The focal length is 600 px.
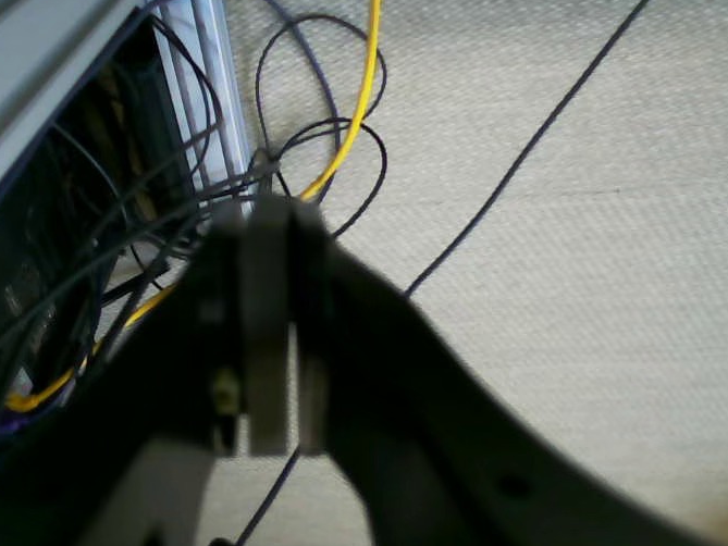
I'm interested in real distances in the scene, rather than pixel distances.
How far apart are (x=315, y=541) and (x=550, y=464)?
1222 millimetres

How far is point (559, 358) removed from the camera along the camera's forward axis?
2.922ft

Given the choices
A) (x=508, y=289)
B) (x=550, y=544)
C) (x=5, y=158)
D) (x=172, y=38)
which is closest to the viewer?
(x=550, y=544)

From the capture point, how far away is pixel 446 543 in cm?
6.4

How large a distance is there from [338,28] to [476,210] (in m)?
0.274

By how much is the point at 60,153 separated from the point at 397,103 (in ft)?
1.176

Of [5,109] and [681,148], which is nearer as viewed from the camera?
[5,109]

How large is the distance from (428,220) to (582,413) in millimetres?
439

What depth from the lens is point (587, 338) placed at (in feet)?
2.854

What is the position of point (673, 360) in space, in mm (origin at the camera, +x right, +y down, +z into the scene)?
(430, 124, 906)

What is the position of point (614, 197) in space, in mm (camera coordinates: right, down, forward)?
(285, -88, 736)

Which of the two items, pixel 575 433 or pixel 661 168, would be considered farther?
pixel 575 433

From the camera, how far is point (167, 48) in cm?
54.9

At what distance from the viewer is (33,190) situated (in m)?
0.526

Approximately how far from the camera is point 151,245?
668mm

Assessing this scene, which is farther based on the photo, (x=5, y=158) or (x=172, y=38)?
(x=172, y=38)

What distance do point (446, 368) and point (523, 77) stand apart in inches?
24.61

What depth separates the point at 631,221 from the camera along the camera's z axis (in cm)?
75.9

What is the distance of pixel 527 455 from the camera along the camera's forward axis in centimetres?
6.5

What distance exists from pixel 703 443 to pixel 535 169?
0.612 metres

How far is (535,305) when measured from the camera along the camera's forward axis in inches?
32.62

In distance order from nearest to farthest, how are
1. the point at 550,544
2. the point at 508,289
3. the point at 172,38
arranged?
the point at 550,544 < the point at 172,38 < the point at 508,289

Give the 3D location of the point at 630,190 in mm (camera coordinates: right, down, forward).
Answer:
(302, -95, 733)
